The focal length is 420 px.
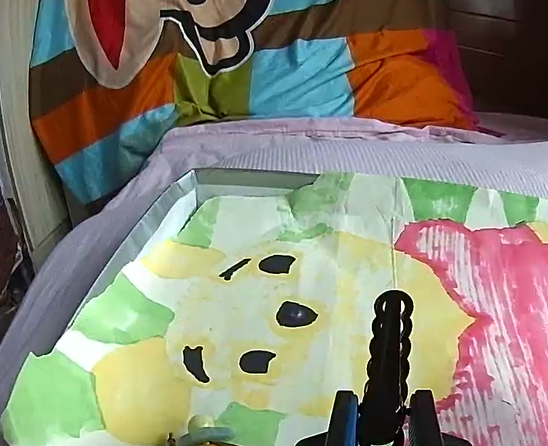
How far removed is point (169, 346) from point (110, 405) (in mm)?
49

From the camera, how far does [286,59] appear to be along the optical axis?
1.100 m

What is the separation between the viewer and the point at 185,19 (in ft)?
3.546

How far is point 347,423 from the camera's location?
90 mm

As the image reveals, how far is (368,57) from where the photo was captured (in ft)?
3.629

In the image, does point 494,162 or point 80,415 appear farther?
point 494,162

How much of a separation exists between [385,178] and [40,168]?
1.162 m

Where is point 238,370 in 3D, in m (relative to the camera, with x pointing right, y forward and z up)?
(-0.019, 0.198, -0.072)

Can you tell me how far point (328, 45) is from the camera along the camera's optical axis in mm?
1115

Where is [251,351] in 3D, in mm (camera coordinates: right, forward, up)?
(-13, 208, -65)

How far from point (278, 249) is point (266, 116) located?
0.810 m

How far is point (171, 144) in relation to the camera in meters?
0.964

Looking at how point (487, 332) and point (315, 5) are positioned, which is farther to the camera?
point (315, 5)

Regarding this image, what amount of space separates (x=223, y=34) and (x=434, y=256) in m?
1.095

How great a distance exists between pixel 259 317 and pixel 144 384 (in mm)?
75

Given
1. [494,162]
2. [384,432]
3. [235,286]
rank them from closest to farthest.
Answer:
[384,432] → [235,286] → [494,162]

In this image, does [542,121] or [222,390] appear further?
[542,121]

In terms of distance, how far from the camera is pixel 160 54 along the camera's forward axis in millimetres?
1024

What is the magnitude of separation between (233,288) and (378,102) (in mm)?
912

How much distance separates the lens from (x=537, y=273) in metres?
0.246

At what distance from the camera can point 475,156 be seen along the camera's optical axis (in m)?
0.376

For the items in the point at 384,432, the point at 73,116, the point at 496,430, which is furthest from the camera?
the point at 73,116

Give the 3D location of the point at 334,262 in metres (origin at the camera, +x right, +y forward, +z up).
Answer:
(0.039, 0.266, -0.026)
